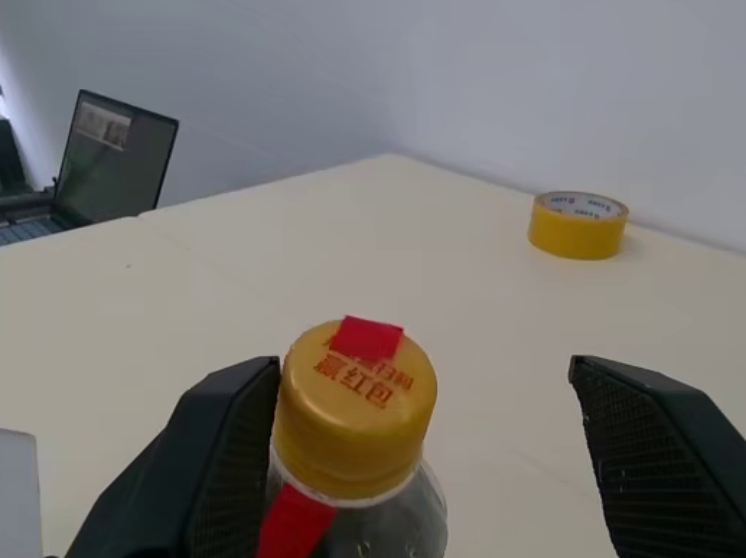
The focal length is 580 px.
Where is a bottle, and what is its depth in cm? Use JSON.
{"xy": [335, 467], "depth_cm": 9.9}
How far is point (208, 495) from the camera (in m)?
0.065
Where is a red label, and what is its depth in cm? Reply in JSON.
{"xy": [296, 522], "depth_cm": 10.7}
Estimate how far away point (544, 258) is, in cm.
56.7
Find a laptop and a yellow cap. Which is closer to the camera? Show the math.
Laptop: pixel (120, 143), depth ≈ 88.9 cm
Yellow cap: pixel (351, 424), depth ≈ 9.4 cm
Compare the depths: 9.4 < 88.9
Closer: yellow cap
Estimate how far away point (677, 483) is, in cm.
7.1
